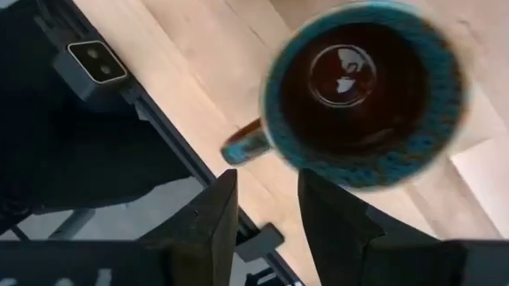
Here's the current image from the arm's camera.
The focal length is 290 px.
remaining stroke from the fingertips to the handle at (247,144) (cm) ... 6.6
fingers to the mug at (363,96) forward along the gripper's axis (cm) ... 13.8
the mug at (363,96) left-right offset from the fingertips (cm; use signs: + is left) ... -8.9
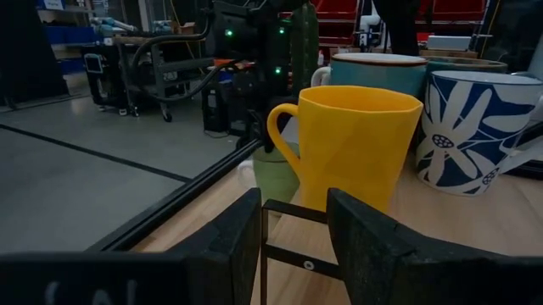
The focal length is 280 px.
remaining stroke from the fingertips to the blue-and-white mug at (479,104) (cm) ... 12.4
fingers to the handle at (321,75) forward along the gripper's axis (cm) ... 23.9
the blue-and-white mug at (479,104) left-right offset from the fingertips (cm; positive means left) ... -15.5
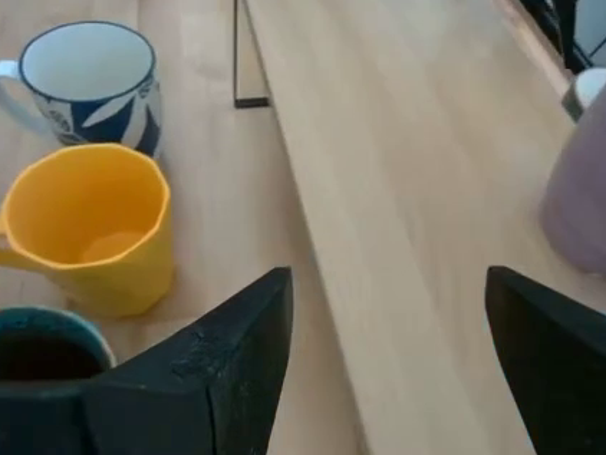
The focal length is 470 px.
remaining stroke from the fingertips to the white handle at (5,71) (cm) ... 23.5
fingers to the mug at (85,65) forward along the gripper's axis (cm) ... 26.3
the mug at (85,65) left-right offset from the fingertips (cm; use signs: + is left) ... 20.9
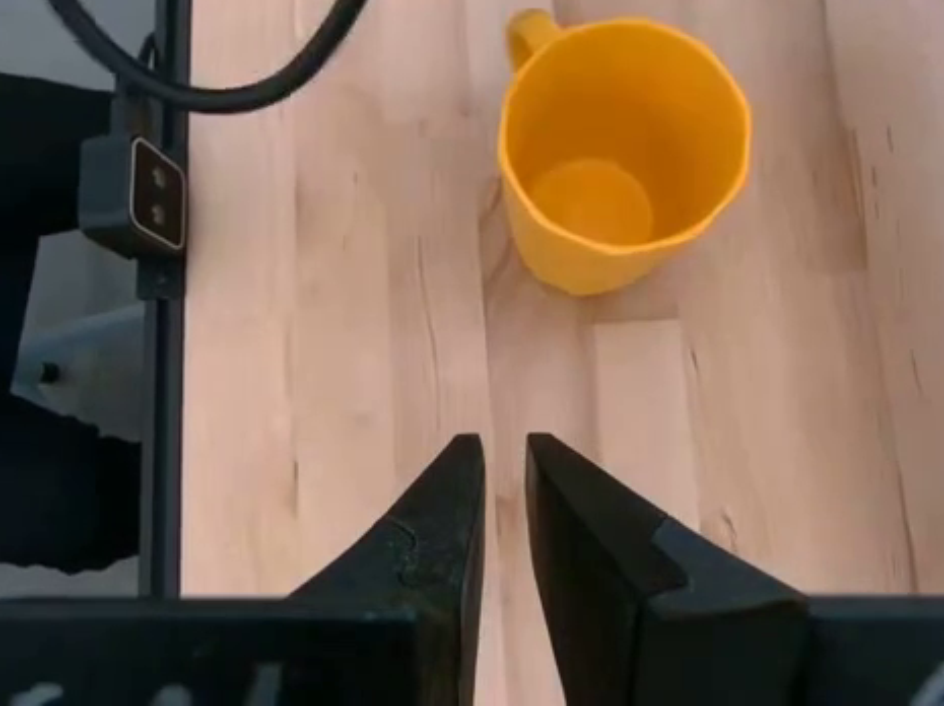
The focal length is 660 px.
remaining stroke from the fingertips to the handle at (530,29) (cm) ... 20.9
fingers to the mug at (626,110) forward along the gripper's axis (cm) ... 18.6
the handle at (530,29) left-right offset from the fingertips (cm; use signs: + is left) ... -2.4
